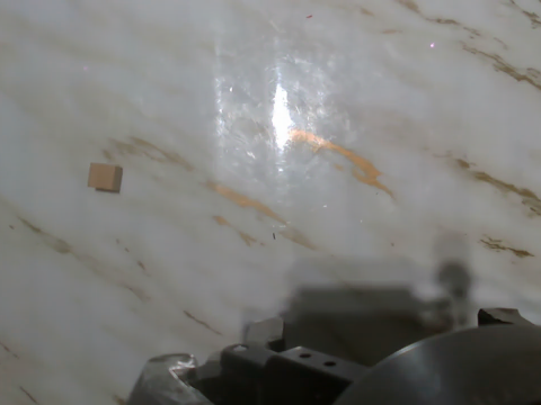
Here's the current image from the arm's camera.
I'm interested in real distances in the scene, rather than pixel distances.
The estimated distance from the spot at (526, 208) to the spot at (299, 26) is 241 mm.
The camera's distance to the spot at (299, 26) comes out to 423 mm.
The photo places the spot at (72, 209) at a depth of 434 mm.
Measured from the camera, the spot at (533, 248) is 417 mm away.
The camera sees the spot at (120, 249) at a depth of 433 mm.
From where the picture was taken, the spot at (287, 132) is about 425 mm away.
